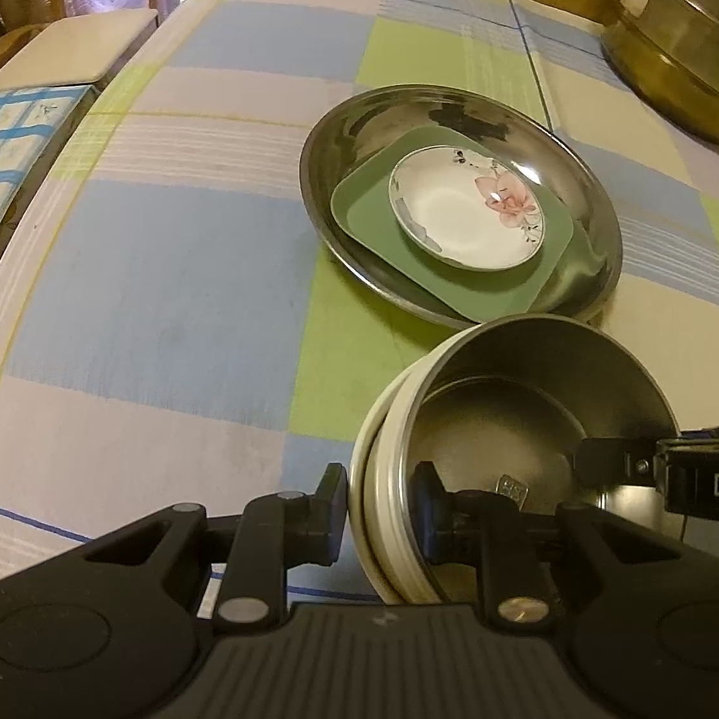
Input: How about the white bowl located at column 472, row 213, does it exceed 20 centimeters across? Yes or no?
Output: No
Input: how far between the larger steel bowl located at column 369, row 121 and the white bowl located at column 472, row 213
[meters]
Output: 0.096 meters
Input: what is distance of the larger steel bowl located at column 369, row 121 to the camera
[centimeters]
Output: 29.9 centimeters
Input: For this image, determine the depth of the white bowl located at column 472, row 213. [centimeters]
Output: 31.0 centimeters
